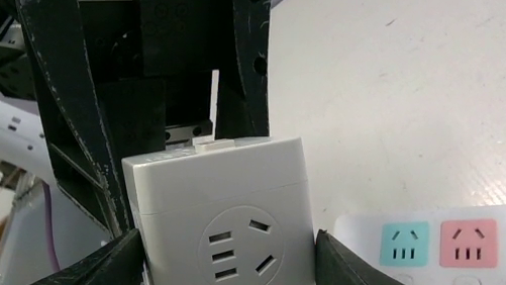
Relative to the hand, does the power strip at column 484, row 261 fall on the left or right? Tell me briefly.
The power strip at column 484, row 261? right.
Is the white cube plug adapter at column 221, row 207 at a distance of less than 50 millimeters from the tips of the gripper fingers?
yes
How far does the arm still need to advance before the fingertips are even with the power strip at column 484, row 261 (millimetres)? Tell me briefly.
Approx. 46 millimeters.
